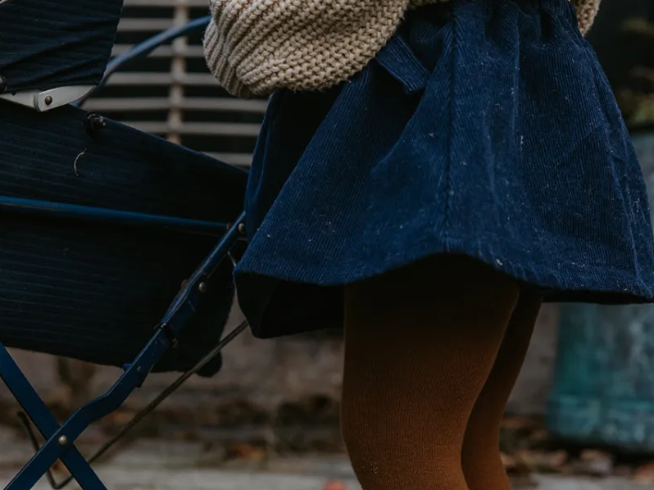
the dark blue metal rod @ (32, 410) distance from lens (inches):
46.9
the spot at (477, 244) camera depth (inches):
40.8
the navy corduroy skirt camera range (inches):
41.4
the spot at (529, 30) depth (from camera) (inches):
44.7
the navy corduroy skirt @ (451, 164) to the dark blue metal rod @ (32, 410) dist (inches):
13.0
